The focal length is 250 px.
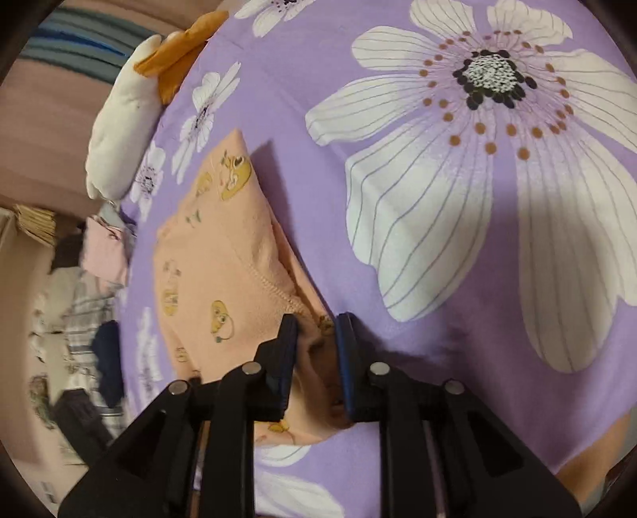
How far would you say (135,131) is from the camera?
46.2 centimetres

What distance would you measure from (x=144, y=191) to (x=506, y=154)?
0.829 meters

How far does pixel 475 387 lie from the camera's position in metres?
0.081

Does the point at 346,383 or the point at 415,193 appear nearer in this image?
the point at 346,383

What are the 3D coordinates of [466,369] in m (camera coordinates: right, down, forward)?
(0.062, 0.046, 0.086)

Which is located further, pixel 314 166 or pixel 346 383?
pixel 314 166

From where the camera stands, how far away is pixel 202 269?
18.4 centimetres

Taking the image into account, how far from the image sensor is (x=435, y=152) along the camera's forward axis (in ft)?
0.363

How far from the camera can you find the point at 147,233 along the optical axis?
461 millimetres

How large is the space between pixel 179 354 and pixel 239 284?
0.418 feet

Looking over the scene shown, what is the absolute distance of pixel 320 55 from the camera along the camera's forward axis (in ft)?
0.634

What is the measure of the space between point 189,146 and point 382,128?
15.92 inches

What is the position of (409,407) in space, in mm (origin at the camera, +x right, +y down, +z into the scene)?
(26, 44, 62)

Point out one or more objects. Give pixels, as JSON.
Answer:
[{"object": "white pillow", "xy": [120, 124]}, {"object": "orange cloth", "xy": [179, 52]}]

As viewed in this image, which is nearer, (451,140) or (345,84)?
(451,140)

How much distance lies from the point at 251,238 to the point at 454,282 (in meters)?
0.118

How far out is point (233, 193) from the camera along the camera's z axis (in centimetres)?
16.5

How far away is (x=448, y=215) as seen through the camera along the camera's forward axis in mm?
103
